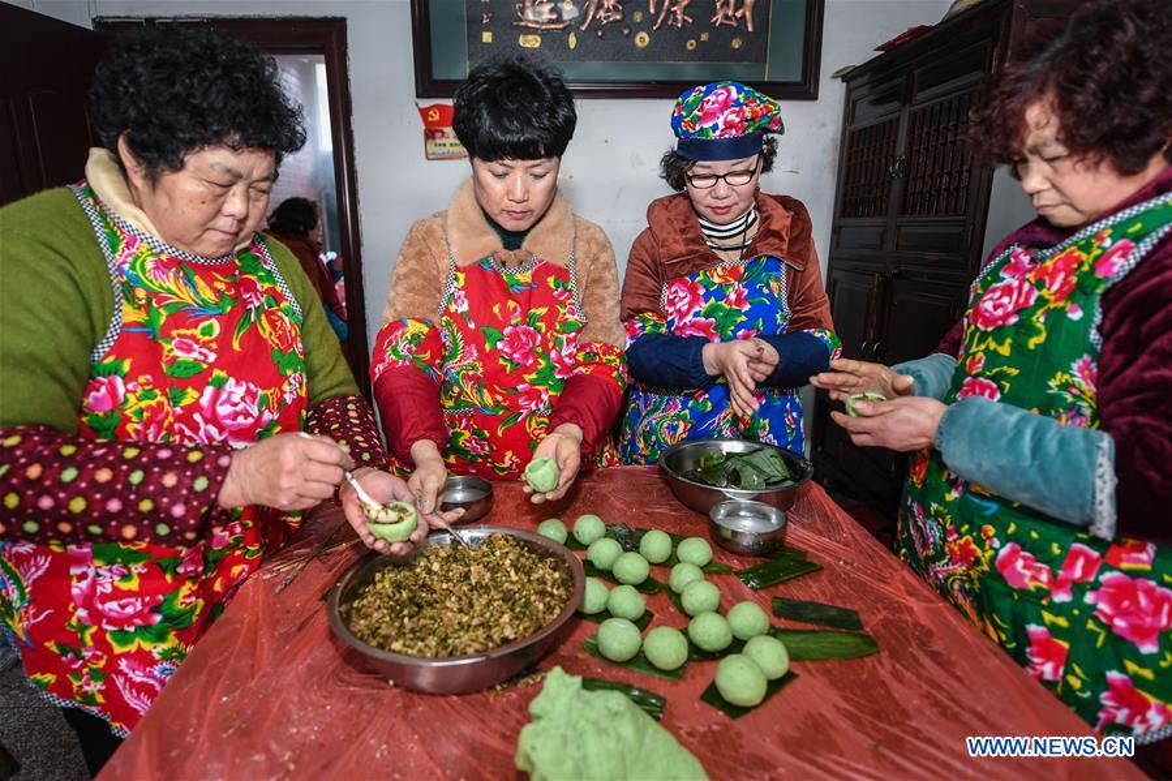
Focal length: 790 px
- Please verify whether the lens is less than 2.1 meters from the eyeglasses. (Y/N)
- Y
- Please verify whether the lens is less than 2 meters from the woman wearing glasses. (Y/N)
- Y
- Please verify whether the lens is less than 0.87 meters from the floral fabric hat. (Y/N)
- N
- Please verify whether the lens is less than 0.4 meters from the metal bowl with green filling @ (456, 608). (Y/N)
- N
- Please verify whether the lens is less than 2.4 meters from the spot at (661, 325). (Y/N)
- Y
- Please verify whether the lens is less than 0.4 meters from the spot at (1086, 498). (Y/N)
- N
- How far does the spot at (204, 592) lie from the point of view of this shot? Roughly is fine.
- 1.1 meters
